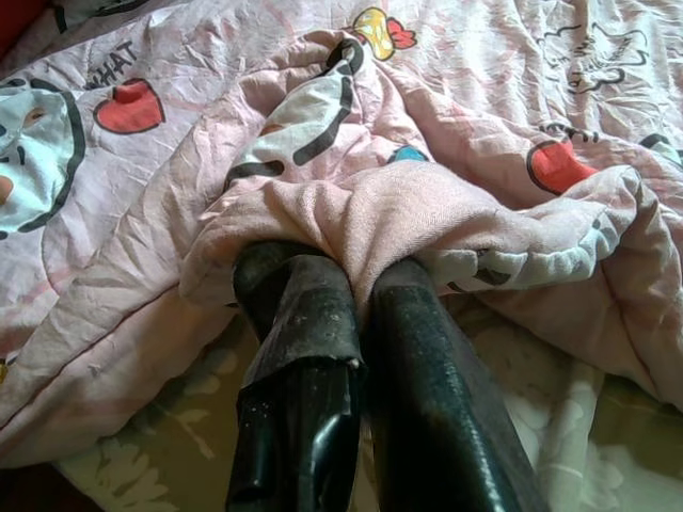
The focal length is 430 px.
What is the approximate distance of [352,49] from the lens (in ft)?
1.122

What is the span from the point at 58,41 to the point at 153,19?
0.560ft

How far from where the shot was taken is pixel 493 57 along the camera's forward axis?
1.664 ft

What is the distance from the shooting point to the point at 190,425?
0.301m

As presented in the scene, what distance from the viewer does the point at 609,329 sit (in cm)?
28.7

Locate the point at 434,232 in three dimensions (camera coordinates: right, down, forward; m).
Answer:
(0.020, -0.004, 0.089)

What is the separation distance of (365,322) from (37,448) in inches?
12.67

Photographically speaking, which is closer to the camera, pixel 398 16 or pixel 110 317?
pixel 110 317

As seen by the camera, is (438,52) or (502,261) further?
(438,52)

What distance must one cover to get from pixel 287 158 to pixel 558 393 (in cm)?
25.4

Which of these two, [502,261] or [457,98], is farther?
[457,98]

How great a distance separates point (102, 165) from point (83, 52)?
0.491 ft

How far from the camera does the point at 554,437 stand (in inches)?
11.22

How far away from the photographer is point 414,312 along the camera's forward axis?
6.3 cm

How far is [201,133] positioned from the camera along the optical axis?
0.332 meters

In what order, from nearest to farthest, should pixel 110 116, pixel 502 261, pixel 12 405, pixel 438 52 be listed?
pixel 502 261, pixel 12 405, pixel 110 116, pixel 438 52

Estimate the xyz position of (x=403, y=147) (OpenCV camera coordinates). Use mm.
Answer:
(51, -79, 325)

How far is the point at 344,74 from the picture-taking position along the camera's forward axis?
1.074 feet

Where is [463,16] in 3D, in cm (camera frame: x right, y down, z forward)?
(16.6, -30.9, 55.3)

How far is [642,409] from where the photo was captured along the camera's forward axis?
0.307 meters

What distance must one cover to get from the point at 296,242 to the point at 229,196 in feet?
0.614

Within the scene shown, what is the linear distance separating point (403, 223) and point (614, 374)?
317mm

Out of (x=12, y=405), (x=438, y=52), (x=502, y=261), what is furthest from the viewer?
(x=438, y=52)
